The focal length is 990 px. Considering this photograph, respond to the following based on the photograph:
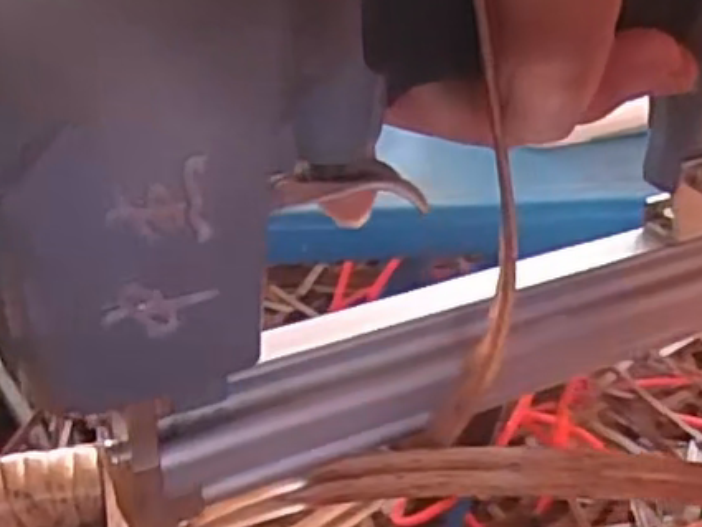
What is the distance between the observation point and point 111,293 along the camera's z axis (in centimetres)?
16.1

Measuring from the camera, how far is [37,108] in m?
0.140

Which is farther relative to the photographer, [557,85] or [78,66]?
[557,85]

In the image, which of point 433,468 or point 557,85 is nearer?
point 557,85

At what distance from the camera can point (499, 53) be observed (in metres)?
0.181

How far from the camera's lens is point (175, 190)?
15.6cm

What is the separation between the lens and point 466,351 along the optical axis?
0.237m

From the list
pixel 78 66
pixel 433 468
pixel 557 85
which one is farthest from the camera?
pixel 433 468

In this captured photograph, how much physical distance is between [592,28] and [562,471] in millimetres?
104

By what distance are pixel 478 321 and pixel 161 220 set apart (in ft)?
0.343

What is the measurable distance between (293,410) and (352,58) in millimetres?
80

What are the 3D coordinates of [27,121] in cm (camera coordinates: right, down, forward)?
(-4.5, -2.0, 14.0)

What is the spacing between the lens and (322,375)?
22.1 cm

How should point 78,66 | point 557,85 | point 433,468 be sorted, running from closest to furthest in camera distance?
point 78,66 → point 557,85 → point 433,468

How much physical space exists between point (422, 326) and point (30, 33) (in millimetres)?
123

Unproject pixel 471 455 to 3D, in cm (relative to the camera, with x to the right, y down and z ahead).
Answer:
(2.8, 4.5, 22.7)

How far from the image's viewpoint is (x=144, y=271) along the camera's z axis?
16.1cm

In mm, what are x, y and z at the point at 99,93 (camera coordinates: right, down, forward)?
(-35, -24, 142)

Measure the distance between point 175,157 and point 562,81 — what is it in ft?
0.237

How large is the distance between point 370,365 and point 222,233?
73 mm

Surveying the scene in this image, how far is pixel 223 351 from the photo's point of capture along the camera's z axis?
0.590 feet

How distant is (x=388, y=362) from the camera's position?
0.228m
